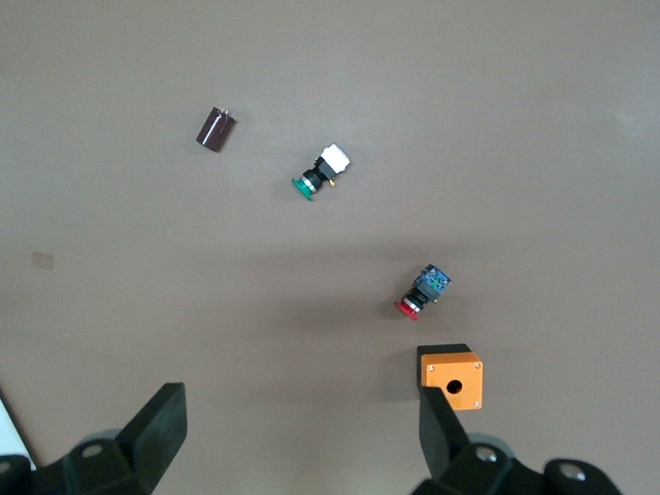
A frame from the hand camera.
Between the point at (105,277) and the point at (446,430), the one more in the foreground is the point at (446,430).
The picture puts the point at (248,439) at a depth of 623 millimeters.
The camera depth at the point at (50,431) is 617 millimeters.
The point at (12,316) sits 586 millimeters from the camera.
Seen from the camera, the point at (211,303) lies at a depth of 586 millimeters.
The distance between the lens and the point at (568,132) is 551 millimeters.
